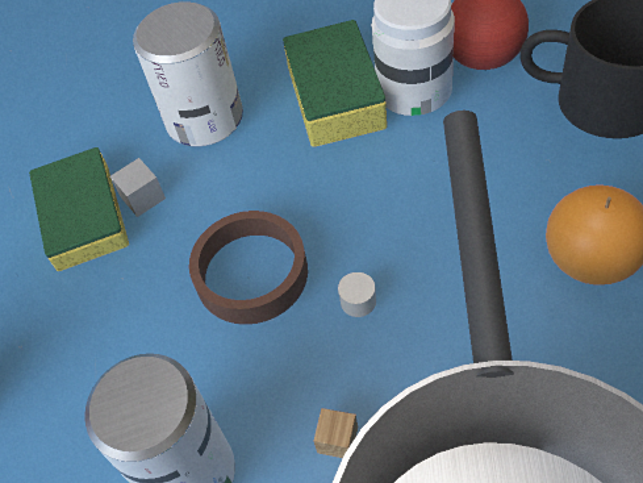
Query: What is the distance between the camera and the can seen at 161,436? Use metres.
Result: About 0.444 meters
Query: the depth at the mug seen at 622,41? Use metres.
Result: About 0.704 meters
Query: Order point 208,427 and point 61,248 by distance to the camera: which is closest?
Result: Point 208,427
Query: What is the direct line distance between the mug seen at 622,41 and point 50,336? Use metres.
Result: About 0.540 meters
Query: Which one is farther, camera-wise: point 476,333 or point 619,174?
Result: Point 619,174
Query: Could you work out the distance between the can seen at 161,436 and point 476,333? Use metres.
Result: About 0.188 meters
